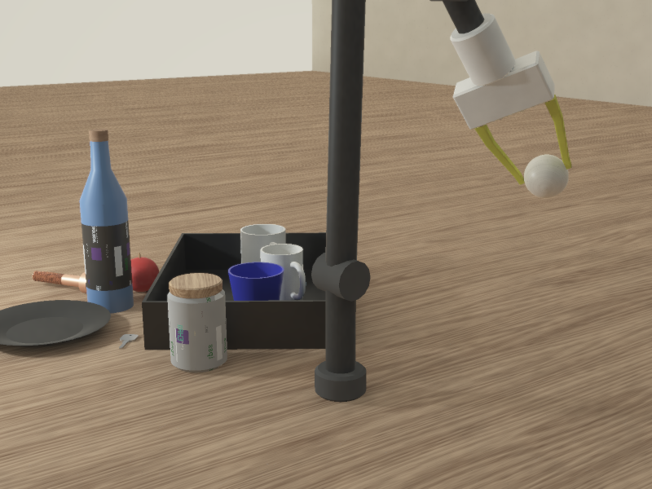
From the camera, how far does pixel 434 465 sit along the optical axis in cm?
96.4

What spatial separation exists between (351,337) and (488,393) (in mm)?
200

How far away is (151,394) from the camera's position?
114.1 cm

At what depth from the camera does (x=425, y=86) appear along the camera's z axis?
5.434 m

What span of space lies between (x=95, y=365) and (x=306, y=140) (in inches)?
84.28

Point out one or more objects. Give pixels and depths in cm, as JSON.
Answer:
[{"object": "ball", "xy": [546, 176], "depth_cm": 129.3}, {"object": "cup", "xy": [256, 285], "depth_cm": 134.3}]

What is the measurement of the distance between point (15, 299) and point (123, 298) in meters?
0.214

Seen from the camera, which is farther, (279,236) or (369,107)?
(369,107)

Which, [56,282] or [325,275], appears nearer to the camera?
[325,275]

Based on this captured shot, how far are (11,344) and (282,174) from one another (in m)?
1.453

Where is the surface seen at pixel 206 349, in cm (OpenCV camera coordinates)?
(-16.5, 14.5, 119.7)

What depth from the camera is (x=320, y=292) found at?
1.538 meters

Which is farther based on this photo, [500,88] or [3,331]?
[3,331]

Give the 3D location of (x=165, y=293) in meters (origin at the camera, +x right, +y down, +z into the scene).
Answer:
(-0.268, 0.082, 1.446)

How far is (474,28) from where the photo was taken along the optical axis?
3.895 ft

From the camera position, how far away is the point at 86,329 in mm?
1346

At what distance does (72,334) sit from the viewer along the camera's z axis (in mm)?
1339

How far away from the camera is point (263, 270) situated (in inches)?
55.95
